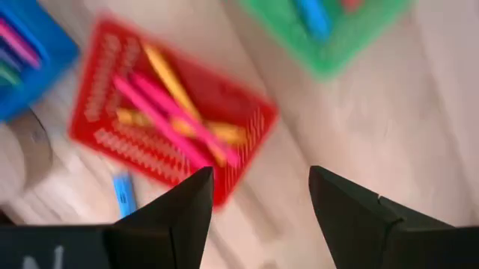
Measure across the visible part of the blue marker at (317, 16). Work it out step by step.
True size ≈ 1.9 cm
Edge pixels: (304, 23), (326, 13)
Size in pixels = √((326 − 304)² + (23 − 13)²) = 24 px
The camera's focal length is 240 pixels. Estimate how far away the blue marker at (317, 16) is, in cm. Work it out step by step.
Distance = focal length × true size / size in pixels = 240 × 1.9 / 24 = 19.0 cm
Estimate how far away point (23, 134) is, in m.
0.258
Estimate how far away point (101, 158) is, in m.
0.282
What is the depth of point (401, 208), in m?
0.066
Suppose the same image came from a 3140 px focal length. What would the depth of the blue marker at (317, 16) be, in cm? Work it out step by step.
Distance = focal length × true size / size in pixels = 3140 × 1.9 / 24 = 248.6 cm
